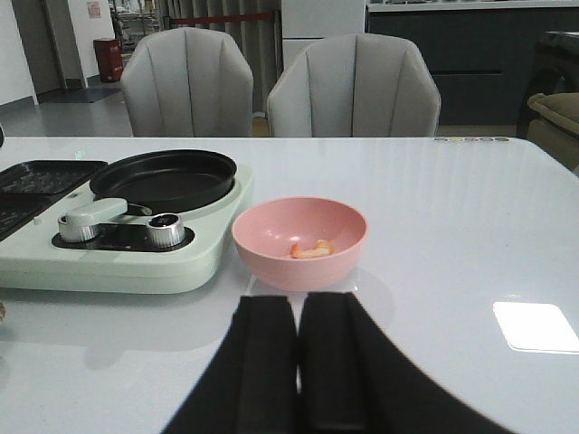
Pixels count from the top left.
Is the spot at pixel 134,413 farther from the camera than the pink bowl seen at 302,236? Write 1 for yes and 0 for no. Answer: 0
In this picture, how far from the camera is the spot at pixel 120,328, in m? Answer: 0.391 m from the camera.
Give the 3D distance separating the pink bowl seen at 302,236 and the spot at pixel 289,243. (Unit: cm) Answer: Just about 1.7 cm.
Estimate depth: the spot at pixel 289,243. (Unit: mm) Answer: 477 mm.
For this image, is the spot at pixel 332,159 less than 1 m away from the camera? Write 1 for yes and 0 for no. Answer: 1
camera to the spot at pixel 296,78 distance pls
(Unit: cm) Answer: Roughly 128.2 cm from the viewpoint.
